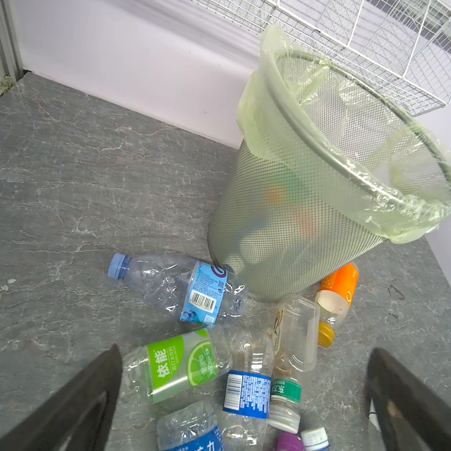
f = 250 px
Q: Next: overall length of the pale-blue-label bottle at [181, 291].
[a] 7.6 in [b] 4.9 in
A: [a] 7.6 in
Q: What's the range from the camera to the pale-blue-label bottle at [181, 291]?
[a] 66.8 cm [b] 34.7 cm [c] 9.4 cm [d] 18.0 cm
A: [b] 34.7 cm
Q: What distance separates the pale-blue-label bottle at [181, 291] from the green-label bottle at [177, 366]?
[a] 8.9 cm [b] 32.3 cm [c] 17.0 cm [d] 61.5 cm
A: [a] 8.9 cm
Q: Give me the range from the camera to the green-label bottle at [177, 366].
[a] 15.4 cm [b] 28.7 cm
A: [b] 28.7 cm
